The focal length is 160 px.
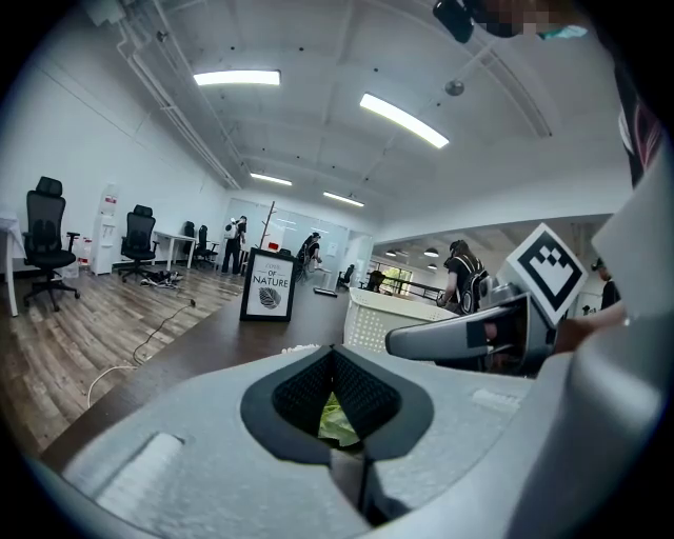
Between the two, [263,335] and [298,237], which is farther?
[298,237]

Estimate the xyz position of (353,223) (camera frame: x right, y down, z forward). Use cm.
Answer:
(65.8, -147.2, 522.8)

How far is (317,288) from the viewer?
1119 millimetres

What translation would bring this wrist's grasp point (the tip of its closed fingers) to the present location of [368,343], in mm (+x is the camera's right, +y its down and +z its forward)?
(64, 108, 204)

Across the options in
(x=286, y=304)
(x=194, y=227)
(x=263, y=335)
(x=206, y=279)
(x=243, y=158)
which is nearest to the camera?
(x=263, y=335)

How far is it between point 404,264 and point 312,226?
3.380 meters

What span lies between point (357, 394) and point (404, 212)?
4.868 meters

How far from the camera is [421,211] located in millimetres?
3571

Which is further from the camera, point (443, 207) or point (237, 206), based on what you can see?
point (237, 206)

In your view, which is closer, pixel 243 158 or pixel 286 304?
pixel 286 304

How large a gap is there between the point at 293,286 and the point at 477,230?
3.309 metres

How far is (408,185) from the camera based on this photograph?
392.4 cm

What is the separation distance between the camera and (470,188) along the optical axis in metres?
2.306

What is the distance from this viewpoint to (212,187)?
3641mm

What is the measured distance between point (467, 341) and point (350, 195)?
223.12 inches

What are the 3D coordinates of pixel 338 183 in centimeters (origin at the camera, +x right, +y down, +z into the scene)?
(15.5, -267.0, 473.4)

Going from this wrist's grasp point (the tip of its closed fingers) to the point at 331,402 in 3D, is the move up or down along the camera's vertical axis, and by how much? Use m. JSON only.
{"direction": "down", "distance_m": 0.150}

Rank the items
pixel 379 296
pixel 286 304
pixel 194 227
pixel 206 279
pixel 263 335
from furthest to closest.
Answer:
pixel 194 227 > pixel 206 279 > pixel 379 296 > pixel 286 304 > pixel 263 335

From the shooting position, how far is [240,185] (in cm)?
453.7

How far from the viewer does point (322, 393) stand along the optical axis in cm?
8.8

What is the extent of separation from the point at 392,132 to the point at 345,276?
13.278 feet

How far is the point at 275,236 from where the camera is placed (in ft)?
16.062

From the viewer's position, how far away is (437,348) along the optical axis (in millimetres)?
109

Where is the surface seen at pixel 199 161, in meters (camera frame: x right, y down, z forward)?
(-3.301, -2.612, 2.790)

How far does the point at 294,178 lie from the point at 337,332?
18.153 ft

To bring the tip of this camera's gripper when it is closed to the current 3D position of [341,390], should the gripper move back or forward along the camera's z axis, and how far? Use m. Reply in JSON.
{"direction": "back", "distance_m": 0.023}

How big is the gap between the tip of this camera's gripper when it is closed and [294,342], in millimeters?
307
